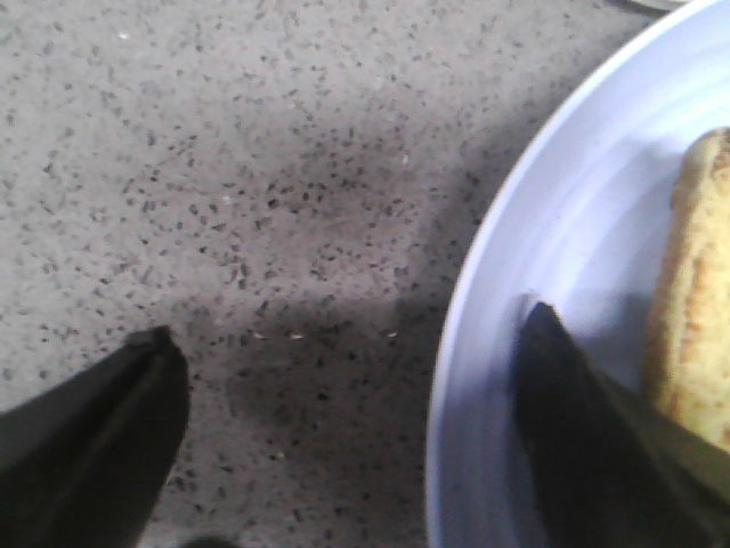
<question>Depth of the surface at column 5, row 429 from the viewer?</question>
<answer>6.9 centimetres.</answer>
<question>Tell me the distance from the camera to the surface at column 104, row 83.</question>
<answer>14.8 centimetres.</answer>
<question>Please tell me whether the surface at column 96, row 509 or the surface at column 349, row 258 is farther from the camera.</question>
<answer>The surface at column 349, row 258.</answer>
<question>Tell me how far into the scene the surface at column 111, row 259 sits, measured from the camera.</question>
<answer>14.2 centimetres.</answer>
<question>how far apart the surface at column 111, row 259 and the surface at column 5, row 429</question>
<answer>7.8 centimetres.</answer>
